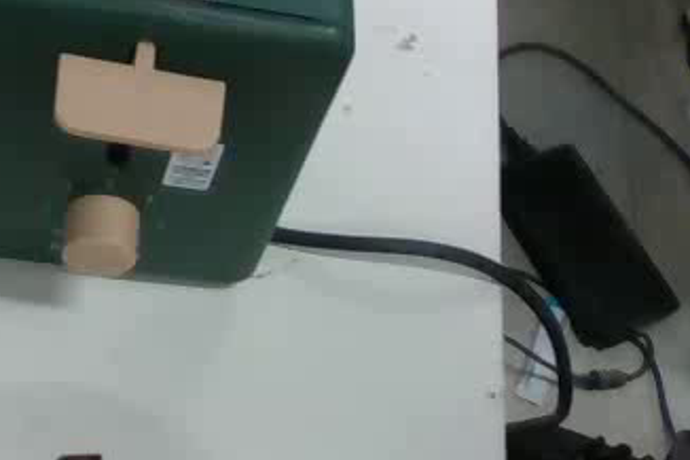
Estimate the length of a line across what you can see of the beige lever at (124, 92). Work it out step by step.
Real span ~ 4.8 cm
Edges: (58, 84), (224, 105)
Apparent span = sqrt((224 - 58)**2 + (105 - 84)**2) = 167 px
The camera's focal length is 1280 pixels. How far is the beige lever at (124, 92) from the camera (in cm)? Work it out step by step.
Depth = focal length * real span / apparent span = 1280 * 4.8 / 167 = 36.8 cm
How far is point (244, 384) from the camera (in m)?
0.497
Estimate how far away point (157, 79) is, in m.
0.371
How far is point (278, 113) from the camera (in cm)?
39.9
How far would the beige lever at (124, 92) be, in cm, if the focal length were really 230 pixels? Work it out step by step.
Depth = focal length * real span / apparent span = 230 * 4.8 / 167 = 6.6 cm
